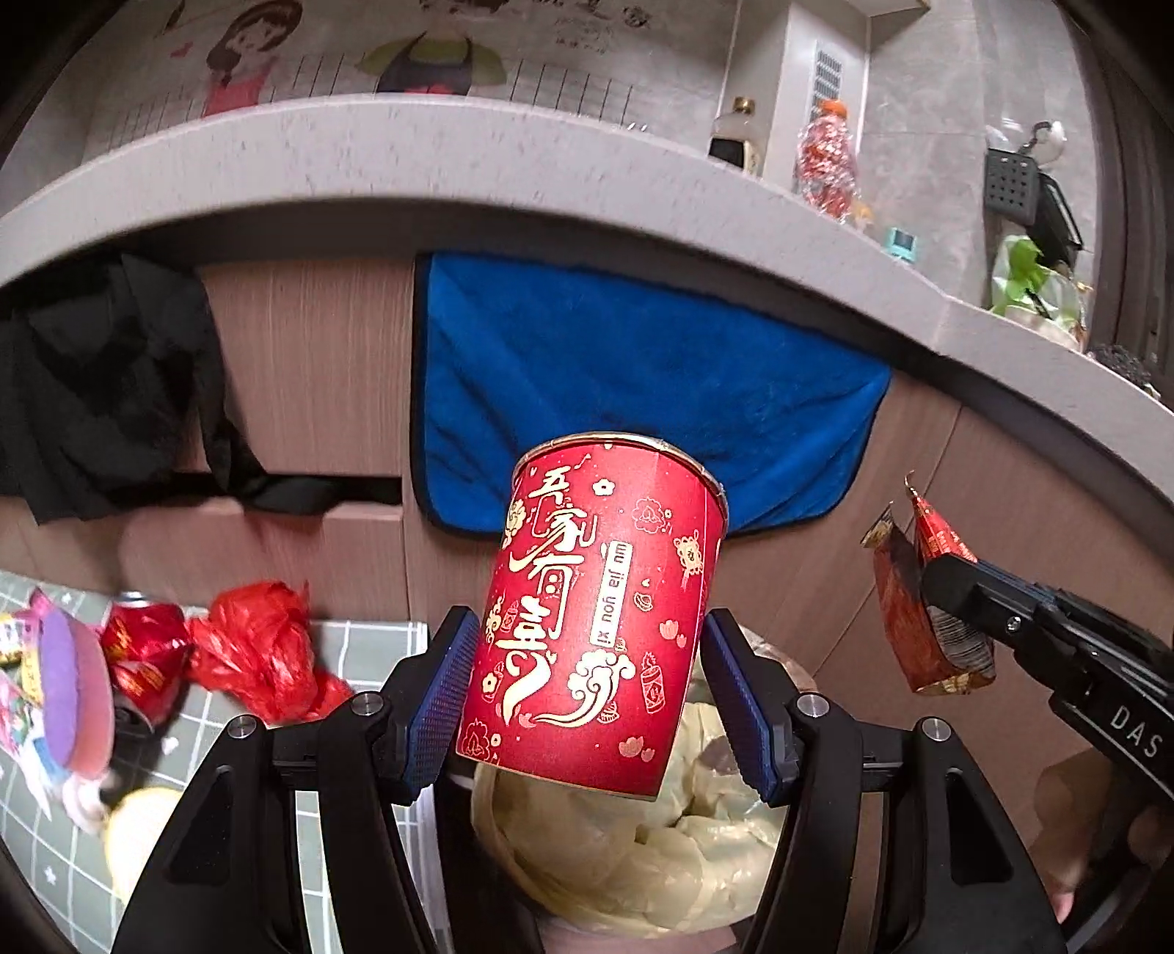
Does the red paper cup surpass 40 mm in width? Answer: yes
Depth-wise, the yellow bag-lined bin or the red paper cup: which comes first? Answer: the red paper cup
